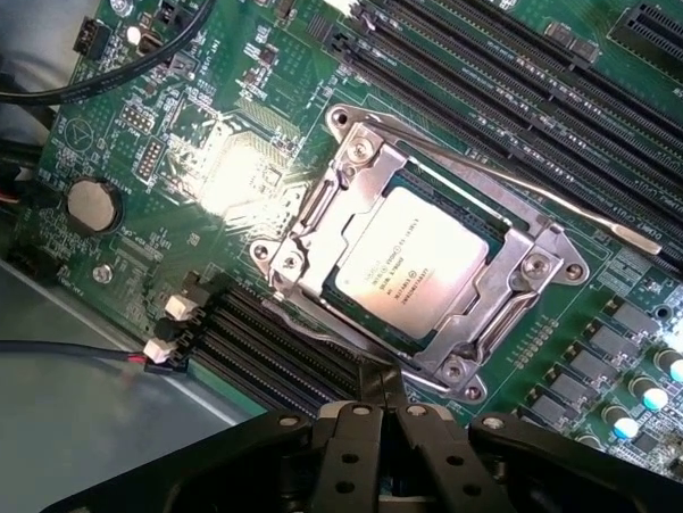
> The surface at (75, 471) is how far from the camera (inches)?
approx. 5.4 inches
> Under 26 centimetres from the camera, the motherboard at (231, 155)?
yes
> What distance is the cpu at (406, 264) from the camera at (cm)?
approx. 15.1 centimetres
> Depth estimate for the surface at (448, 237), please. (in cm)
approx. 14.7 centimetres
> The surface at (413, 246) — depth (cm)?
approx. 14.9 centimetres
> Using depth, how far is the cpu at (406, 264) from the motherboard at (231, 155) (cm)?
approx. 7.4 centimetres
